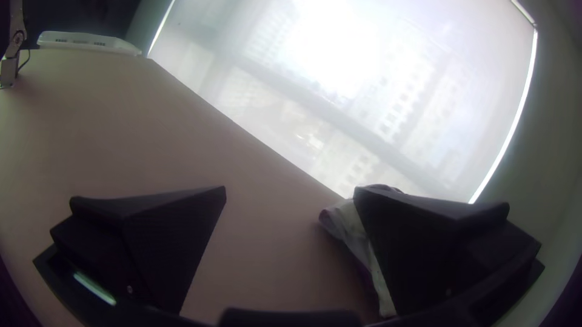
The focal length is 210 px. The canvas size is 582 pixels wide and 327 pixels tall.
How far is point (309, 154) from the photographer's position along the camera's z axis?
822 millimetres

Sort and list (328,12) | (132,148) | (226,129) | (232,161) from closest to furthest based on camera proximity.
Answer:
1. (132,148)
2. (232,161)
3. (226,129)
4. (328,12)

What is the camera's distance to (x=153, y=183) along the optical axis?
0.254m

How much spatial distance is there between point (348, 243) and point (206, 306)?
260mm

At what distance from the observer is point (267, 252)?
10.43 inches

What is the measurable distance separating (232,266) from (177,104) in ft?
1.571

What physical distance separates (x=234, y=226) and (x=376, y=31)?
79.7 centimetres

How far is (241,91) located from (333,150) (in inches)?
18.36

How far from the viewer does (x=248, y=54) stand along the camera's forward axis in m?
0.851

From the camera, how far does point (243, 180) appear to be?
39.9 centimetres

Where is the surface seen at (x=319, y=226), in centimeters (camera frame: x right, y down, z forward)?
(5.5, 17.5, 39.0)

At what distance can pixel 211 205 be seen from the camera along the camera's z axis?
0.288 feet

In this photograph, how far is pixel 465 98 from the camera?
595 millimetres

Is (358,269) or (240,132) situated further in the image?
(240,132)

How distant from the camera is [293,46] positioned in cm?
78.9

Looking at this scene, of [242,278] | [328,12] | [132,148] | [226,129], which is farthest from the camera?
[328,12]

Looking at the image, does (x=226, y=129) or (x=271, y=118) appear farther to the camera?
(x=271, y=118)

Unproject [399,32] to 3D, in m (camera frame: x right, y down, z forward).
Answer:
(0.418, -0.415, 0.656)

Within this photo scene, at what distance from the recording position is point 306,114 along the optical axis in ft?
2.662

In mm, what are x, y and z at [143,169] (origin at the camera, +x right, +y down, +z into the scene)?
(-230, 48, 261)

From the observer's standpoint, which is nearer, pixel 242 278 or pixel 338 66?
pixel 242 278

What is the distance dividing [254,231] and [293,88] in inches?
24.67

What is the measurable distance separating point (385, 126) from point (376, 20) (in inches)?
16.67
